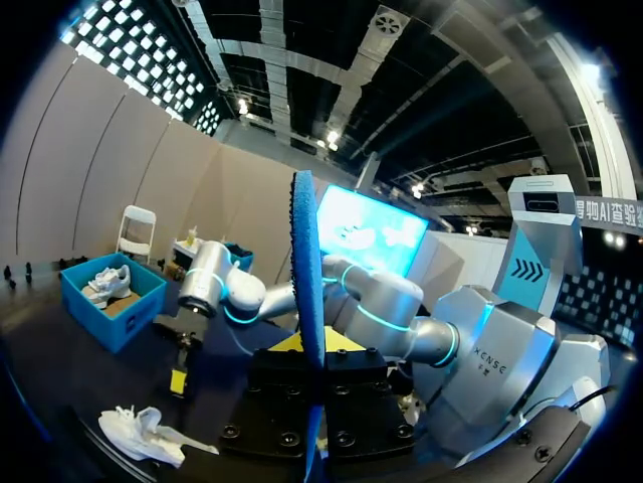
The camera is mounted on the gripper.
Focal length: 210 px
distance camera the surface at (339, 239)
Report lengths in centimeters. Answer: roughly 203 centimeters
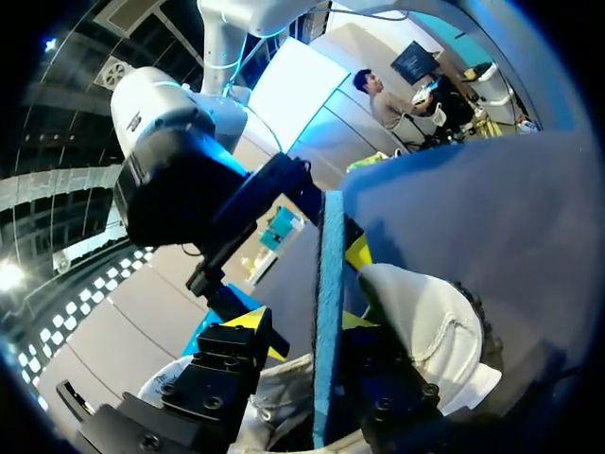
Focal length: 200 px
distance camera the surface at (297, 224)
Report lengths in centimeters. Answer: roughly 172 centimeters
